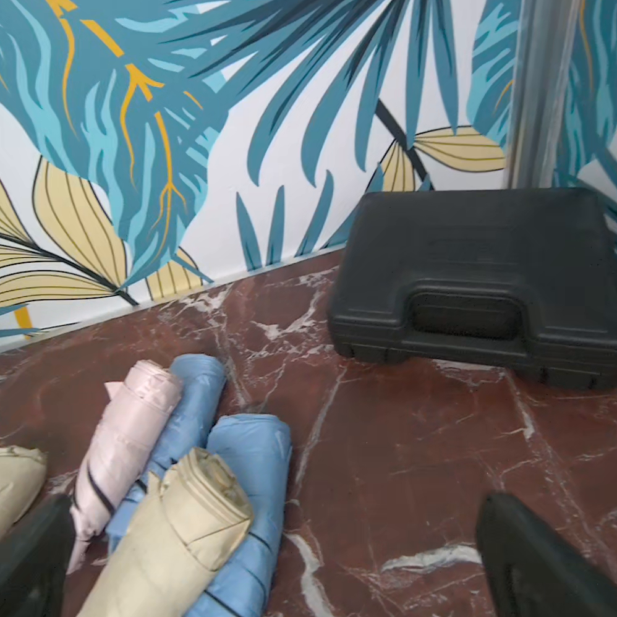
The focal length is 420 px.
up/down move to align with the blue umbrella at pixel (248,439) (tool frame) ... 17.5 cm down.
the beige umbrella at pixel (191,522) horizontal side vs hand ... Left.
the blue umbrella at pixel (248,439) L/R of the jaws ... Left.
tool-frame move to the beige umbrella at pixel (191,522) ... 5.8 cm to the left / 16.9 cm down / 11.4 cm forward.
